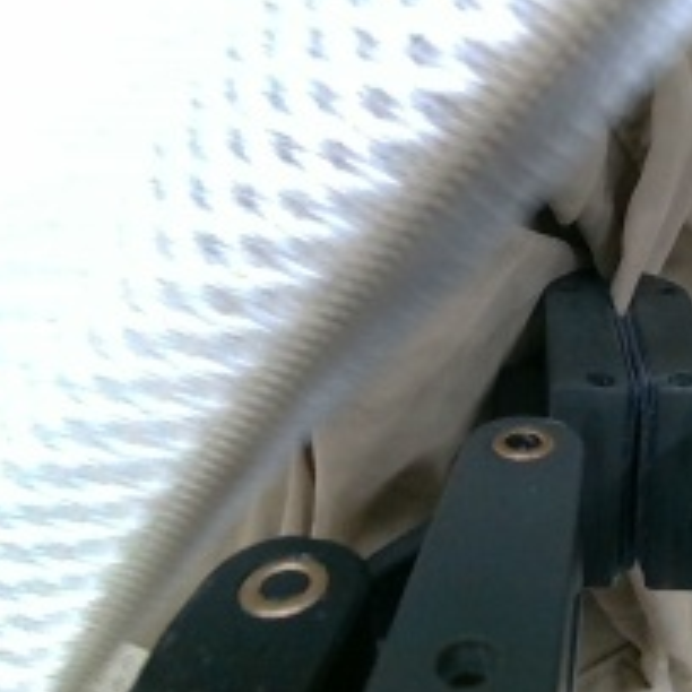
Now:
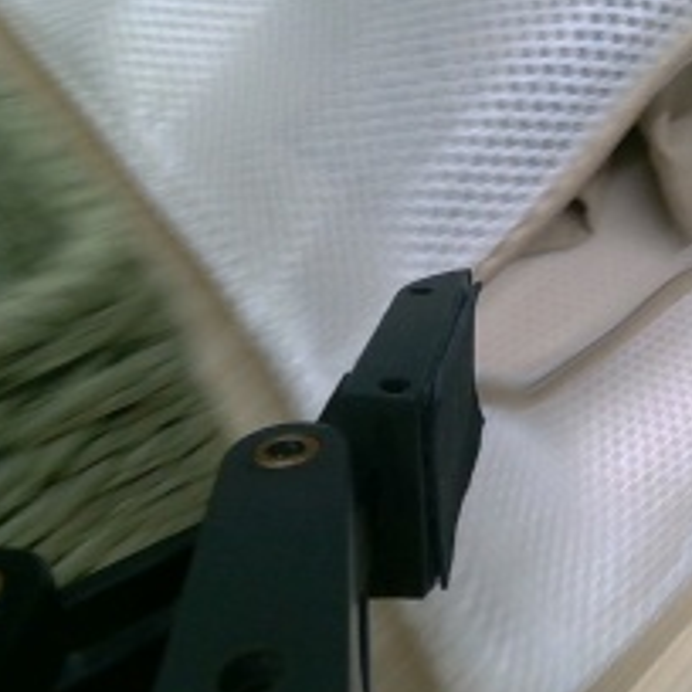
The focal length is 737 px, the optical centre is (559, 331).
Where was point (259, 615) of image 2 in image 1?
on the gripper
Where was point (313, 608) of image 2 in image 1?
on the gripper
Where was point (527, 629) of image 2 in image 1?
out of view
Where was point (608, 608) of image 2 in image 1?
out of view
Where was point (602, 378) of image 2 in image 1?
out of view
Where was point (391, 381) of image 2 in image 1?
on the gripper
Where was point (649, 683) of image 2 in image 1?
out of view
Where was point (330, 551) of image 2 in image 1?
on the gripper
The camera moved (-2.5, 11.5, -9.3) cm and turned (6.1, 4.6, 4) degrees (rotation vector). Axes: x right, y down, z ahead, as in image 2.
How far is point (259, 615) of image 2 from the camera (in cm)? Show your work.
In image 1: it moves with the camera, so can't triangulate
Depth by eye ≈ 5.1 cm
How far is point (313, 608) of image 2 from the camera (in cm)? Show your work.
In image 1: it moves with the camera, so can't triangulate
Depth by eye ≈ 5.2 cm
